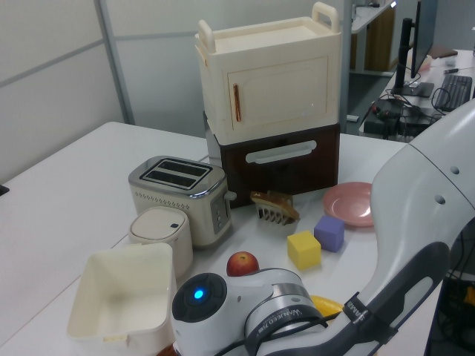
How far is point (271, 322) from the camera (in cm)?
51.9
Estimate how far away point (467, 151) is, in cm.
46.7
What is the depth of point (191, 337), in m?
0.513
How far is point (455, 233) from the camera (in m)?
0.489
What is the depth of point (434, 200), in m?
0.474
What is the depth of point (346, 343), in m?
0.467
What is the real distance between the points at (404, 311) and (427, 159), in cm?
16.3
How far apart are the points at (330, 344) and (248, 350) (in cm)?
14.4
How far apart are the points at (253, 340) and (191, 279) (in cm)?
10.2
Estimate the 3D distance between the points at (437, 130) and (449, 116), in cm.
2.3
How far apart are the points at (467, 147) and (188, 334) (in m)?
0.362
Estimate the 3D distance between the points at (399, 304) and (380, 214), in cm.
9.6
